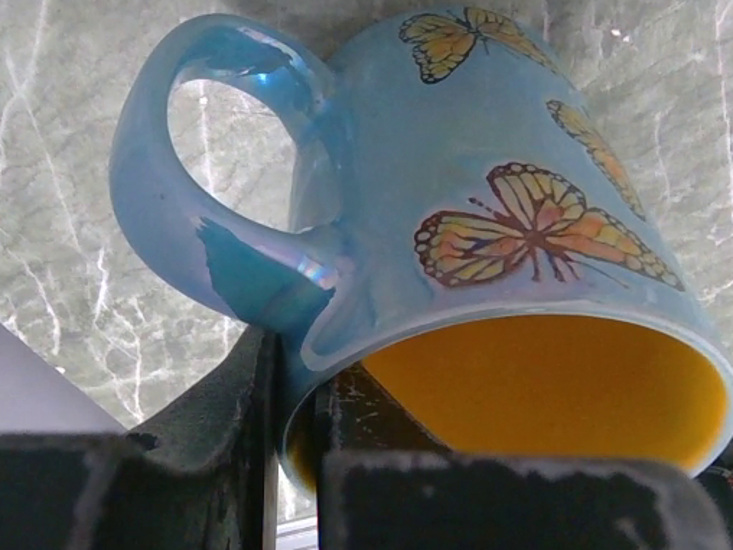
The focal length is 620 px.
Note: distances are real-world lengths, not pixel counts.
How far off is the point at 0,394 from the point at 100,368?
4.1 cm

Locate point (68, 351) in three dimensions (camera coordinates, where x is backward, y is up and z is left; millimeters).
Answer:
(-265, -33, 130)

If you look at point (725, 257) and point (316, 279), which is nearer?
point (316, 279)

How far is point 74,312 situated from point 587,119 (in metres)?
0.206

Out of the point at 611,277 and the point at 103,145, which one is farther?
the point at 103,145

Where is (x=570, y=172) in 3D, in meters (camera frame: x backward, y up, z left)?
(-0.119, 0.019, -0.038)

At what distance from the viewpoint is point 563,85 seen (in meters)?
0.152

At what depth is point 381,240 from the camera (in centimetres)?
11.0

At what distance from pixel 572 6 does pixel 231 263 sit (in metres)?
0.136

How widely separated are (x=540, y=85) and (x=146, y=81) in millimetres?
86

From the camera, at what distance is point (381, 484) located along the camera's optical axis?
0.033 m

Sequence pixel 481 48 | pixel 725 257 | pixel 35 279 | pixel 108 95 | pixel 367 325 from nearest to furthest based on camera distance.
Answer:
pixel 367 325, pixel 481 48, pixel 108 95, pixel 35 279, pixel 725 257

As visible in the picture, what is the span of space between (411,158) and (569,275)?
40 mm

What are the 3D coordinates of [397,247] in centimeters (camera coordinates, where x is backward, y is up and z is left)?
(-10.7, 0.5, -0.5)

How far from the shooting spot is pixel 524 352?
0.158m

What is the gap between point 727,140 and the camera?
22.5cm

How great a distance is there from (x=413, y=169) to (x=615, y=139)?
128 millimetres

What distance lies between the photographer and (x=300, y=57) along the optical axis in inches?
5.86

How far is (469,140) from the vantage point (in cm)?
12.3

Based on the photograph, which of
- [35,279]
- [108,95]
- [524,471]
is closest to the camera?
[524,471]

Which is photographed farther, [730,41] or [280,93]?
[730,41]

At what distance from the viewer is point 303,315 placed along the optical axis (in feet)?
0.360

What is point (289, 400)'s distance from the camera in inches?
4.29
